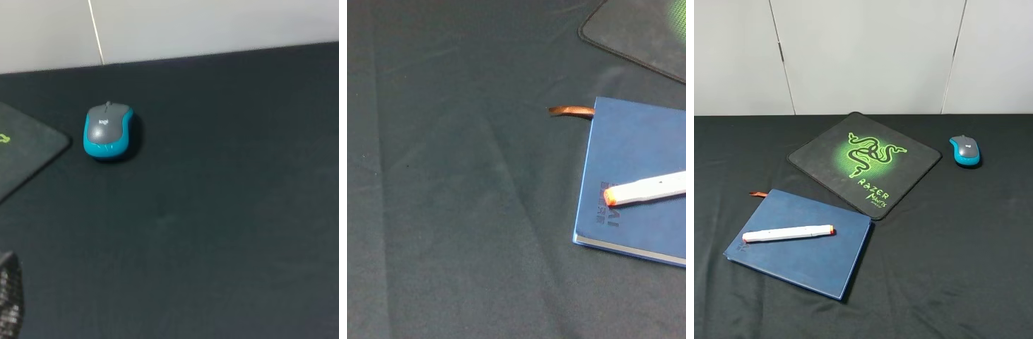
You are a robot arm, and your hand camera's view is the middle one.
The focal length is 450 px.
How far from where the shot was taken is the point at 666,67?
0.480 metres

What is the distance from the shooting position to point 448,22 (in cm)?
51.4

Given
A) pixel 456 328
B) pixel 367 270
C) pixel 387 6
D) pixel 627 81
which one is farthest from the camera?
pixel 387 6

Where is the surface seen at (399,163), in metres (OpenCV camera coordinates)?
(-0.107, -0.005, 0.407)

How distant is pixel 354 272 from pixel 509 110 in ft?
1.152

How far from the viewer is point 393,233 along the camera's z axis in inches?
14.53

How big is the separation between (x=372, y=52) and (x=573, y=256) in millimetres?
307

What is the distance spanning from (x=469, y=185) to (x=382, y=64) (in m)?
0.180

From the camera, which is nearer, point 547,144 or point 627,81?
point 547,144

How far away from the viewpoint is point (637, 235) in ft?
1.187

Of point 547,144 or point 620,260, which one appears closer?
point 620,260

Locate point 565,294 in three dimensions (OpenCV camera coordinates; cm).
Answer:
(3.7, 9.6, 34.6)

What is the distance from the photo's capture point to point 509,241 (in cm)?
36.8

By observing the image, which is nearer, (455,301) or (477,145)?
(455,301)

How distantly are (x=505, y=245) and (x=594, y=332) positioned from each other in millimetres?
94

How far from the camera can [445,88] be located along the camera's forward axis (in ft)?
1.507

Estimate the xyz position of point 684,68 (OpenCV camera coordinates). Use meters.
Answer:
(0.176, -0.106, 0.480)

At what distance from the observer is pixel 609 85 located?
18.34 inches

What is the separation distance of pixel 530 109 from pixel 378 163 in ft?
0.510

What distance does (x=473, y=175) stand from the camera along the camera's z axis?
1.319 ft

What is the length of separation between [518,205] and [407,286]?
0.112m

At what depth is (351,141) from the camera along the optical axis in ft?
1.375

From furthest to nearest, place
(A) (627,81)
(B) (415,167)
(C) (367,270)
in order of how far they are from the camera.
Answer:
(A) (627,81), (B) (415,167), (C) (367,270)
